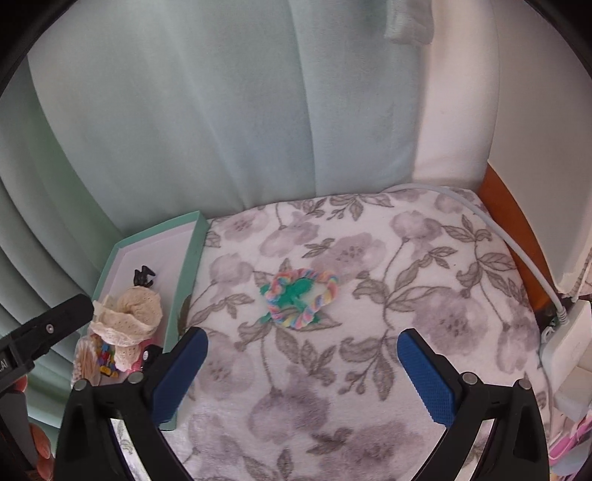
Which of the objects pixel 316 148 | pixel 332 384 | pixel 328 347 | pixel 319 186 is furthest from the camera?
pixel 319 186

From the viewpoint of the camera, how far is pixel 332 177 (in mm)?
282

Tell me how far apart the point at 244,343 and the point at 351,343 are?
0.334 ft

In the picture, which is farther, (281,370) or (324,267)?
(324,267)

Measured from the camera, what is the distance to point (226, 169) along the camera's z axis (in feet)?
0.901

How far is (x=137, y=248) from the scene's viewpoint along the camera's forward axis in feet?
1.192

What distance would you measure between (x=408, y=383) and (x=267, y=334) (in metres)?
0.135

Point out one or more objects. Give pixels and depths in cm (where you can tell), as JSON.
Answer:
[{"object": "rope ring", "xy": [304, 299]}, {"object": "blanket", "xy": [371, 260], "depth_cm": 22.6}]

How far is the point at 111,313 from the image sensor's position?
175mm

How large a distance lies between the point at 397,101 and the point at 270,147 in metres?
0.151

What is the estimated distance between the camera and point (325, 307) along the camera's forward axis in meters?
0.207

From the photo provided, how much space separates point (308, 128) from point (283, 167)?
0.200ft

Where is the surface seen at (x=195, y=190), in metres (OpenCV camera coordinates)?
(-0.142, -0.074, 0.299)

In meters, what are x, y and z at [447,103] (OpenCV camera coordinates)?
(0.178, -0.171, 0.195)

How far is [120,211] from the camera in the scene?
0.318m

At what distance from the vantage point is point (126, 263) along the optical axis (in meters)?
0.348

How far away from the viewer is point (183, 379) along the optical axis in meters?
0.071

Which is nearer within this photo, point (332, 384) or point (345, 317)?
point (332, 384)
